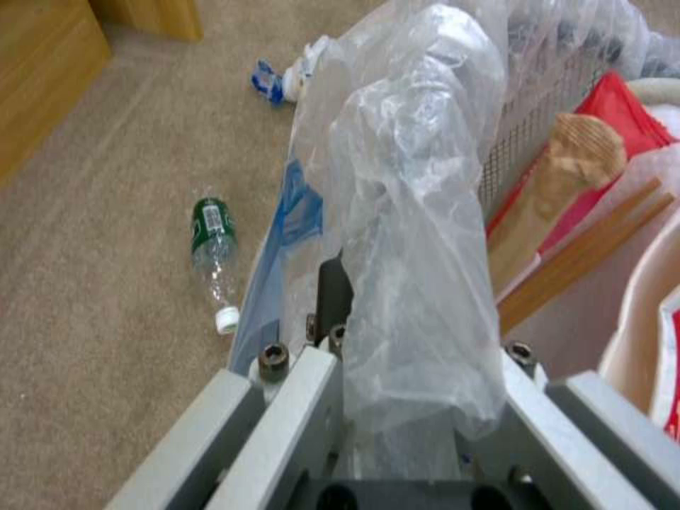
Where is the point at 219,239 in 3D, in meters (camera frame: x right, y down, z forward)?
(-0.158, -0.013, 0.455)

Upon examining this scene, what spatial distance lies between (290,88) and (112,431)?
0.462m

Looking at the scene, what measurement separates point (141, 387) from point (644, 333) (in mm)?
473

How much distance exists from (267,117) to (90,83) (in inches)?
14.31

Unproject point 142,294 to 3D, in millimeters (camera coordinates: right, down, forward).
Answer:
(-272, 43, 475)

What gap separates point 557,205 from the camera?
0.121 m

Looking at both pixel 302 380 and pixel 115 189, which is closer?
pixel 302 380

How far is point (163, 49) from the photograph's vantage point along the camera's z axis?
0.710m

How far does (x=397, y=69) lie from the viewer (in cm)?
10.4

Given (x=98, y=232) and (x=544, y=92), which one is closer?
(x=544, y=92)

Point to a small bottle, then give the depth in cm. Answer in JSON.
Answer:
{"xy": [212, 248], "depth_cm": 44.9}

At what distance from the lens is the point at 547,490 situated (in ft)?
0.213

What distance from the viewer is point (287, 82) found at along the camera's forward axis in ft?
1.988

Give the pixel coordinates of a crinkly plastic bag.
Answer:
(411,212)

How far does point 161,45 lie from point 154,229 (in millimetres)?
369

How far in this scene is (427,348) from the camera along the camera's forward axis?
8.2 centimetres

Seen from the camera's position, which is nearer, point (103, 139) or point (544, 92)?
point (544, 92)

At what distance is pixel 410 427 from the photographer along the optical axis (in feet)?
0.261

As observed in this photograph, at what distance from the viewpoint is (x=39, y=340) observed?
17.59 inches
